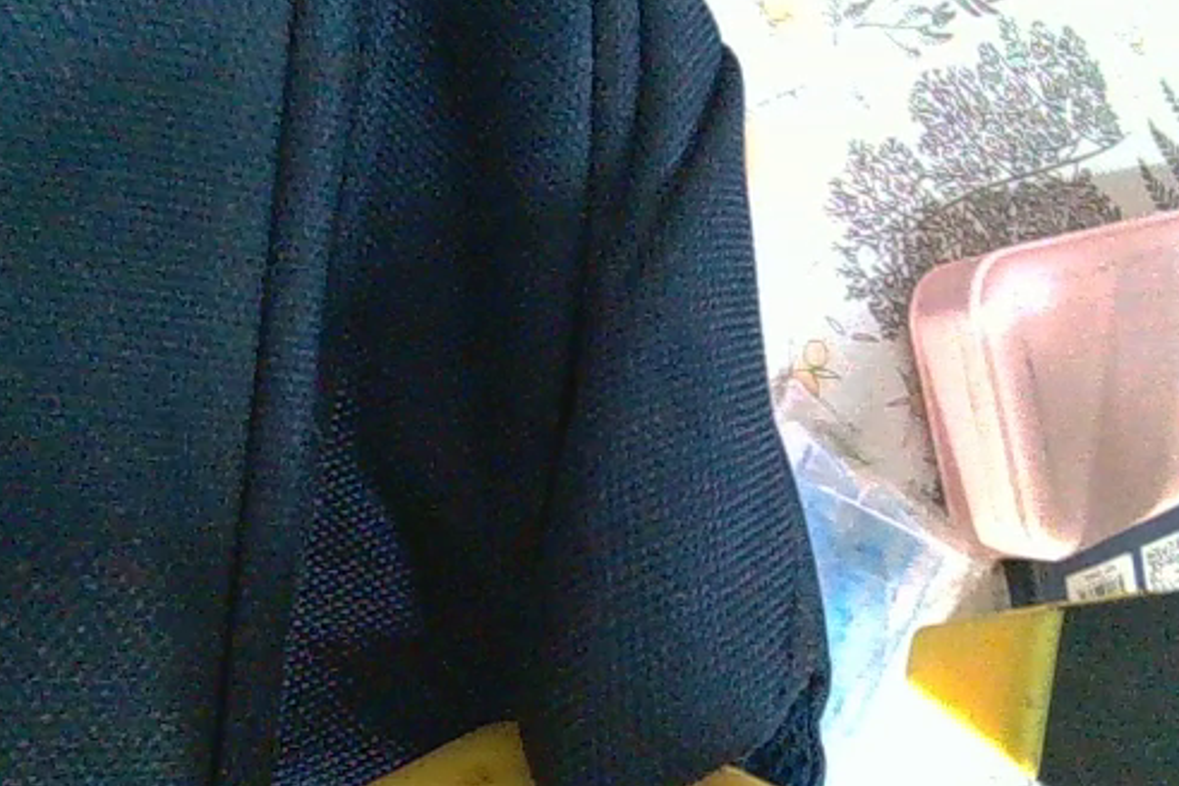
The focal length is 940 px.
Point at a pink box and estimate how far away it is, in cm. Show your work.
Location: (1079, 372)
Edge pixels: (1099, 228), (1161, 511)
Size in the image = √((1161 − 1099)² + (511 − 228)²) = 290 px
Real size ≈ 8.7 cm
Distance = focal length × real size ÷ size in the image = 940 × 8.7 ÷ 290 = 28.2 cm
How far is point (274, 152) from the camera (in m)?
0.089
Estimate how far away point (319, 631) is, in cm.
9.1
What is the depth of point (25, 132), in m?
0.080
